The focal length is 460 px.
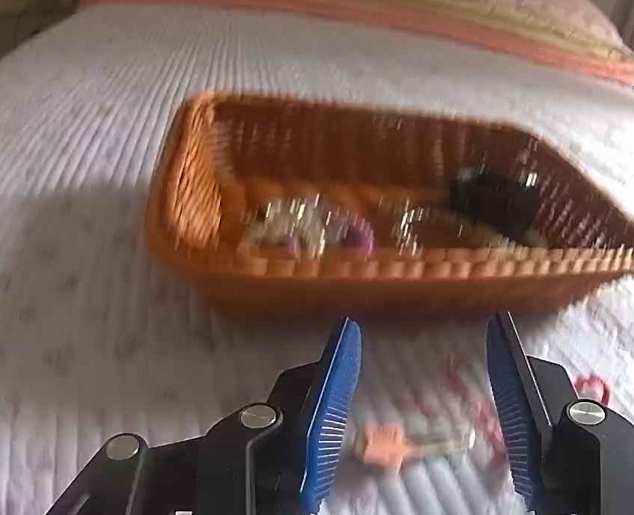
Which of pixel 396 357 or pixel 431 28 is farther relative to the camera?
pixel 431 28

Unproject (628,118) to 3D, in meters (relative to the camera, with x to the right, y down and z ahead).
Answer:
(0.672, -0.302, 0.809)

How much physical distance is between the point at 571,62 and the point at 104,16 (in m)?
1.299

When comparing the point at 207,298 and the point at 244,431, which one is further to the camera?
the point at 207,298

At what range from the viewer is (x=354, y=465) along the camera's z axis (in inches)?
6.96

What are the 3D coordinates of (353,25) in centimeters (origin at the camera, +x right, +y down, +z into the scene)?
(6.6, -53.6, 97.9)

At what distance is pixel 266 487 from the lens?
2.90 inches

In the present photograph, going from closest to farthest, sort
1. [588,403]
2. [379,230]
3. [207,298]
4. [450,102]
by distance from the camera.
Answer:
1. [588,403]
2. [207,298]
3. [379,230]
4. [450,102]

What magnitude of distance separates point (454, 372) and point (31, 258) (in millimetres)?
248

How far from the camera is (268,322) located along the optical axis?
9.18 inches

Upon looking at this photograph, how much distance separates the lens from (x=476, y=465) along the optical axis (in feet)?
0.589

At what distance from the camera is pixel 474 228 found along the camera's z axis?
28.3 cm

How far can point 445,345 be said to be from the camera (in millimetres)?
234

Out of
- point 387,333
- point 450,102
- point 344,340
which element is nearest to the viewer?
point 344,340

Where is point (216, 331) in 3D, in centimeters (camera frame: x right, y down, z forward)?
(-5.1, 3.7, 22.5)

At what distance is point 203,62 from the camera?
0.576 metres

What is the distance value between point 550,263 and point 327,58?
58.8 centimetres

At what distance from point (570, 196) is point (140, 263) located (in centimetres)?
29.4

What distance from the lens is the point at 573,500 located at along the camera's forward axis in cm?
6.2

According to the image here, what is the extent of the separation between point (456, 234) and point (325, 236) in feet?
0.281

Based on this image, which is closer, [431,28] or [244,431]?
[244,431]

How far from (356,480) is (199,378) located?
0.082 meters

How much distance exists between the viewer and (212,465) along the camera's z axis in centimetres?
7.2
